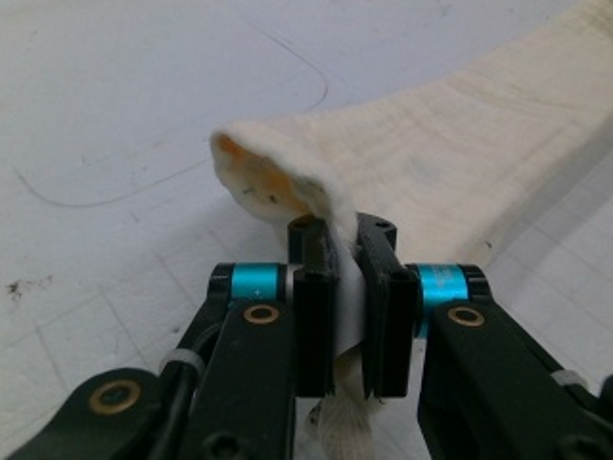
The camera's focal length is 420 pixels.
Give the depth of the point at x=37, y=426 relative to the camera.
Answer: 10.2 cm.
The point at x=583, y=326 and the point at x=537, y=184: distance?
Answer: 6.2 cm.
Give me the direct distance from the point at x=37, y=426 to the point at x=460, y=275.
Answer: 10.8 cm.
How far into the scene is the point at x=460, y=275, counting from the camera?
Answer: 8.4 cm.
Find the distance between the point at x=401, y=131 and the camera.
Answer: 18.6 cm.
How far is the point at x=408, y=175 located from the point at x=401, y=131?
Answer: 2.6 cm.
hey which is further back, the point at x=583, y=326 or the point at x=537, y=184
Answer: The point at x=537, y=184.
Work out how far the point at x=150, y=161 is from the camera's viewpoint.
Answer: 16.5 cm.
